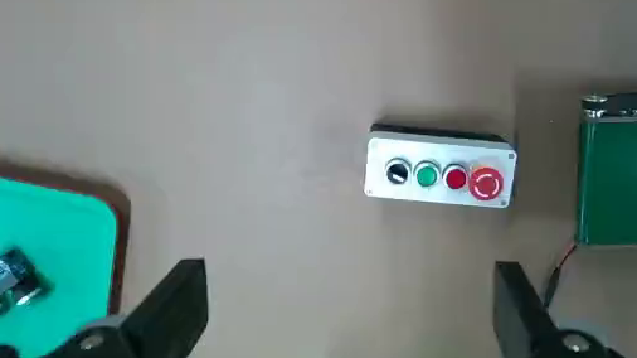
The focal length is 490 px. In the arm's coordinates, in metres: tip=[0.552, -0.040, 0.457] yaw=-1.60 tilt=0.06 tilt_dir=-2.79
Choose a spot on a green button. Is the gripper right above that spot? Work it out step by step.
Green button: pixel (426, 175)
Spot straight below the gripper: (370, 83)
Error right in the picture ≈ 0.063 m
Error up in the picture ≈ -0.095 m
Picture right, in the arm's axes = (cos(yaw), sin(yaw)) = (cos(-1.60), sin(-1.60)) = (-0.029, -1.000)
Picture up, in the arm's axes = (-sin(yaw), cos(yaw)) = (1.000, -0.029)
Move = error right × picture right + error up × picture up = 0.063 × (-0.029, -1.000) + (-0.095) × (1.000, -0.029) = (-0.097, -0.060) m
Target = tip + move = (0.552, -0.040) + (-0.097, -0.060) = (0.455, -0.100) m
Length of the move = √((-0.097)² + (-0.060)²) = 0.114 m
Lined up (within 0.02 m)? 0.114 ≥ 0.02, so no
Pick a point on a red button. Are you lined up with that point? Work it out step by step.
Red button: pixel (485, 179)
Spot straight below the gripper: (370, 83)
Error right in the picture ≈ 0.129 m
Error up in the picture ≈ -0.098 m
Picture right, in the arm's axes = (cos(yaw), sin(yaw)) = (cos(-1.60), sin(-1.60)) = (-0.029, -1.000)
Picture up, in the arm's axes = (-sin(yaw), cos(yaw)) = (1.000, -0.029)
Move = error right × picture right + error up × picture up = 0.129 × (-0.029, -1.000) + (-0.098) × (1.000, -0.029) = (-0.102, -0.126) m
Target = tip + move = (0.552, -0.040) + (-0.102, -0.126) = (0.450, -0.166) m
Length of the move = √((-0.102)² + (-0.126)²) = 0.162 m
Lined up (within 0.02 m)? 0.162 ≥ 0.02, so no
